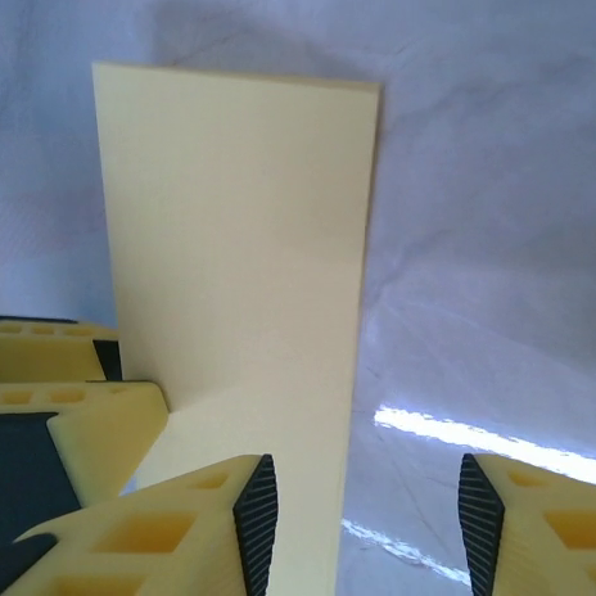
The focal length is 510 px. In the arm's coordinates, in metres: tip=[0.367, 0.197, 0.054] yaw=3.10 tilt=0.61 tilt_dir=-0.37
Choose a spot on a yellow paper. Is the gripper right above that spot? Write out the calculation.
Yellow paper: pixel (238, 175)
Spot straight below the gripper: (459, 391)
Gap right in the image: about -0.064 m
Gap up in the image: about 0.052 m
Image right, in the arm's axes = (cos(yaw), sin(yaw)) = (cos(3.10), sin(3.10)) = (-0.999, 0.042)
Image up, in the arm's axes = (-sin(yaw), cos(yaw)) = (-0.042, -0.999)
Move = gap right * image right + gap up * image up = -0.064 * (-0.999, 0.042) + 0.052 * (-0.042, -0.999) = (0.062, -0.055) m
New position = tip + move = (0.367, 0.197) + (0.062, -0.055) = (0.429, 0.142) m
Length of the move = sqrt(0.062^2 + (-0.055)^2) = 0.083 m
Lined up (within 0.02 m)? 0.083 >= 0.02, so no
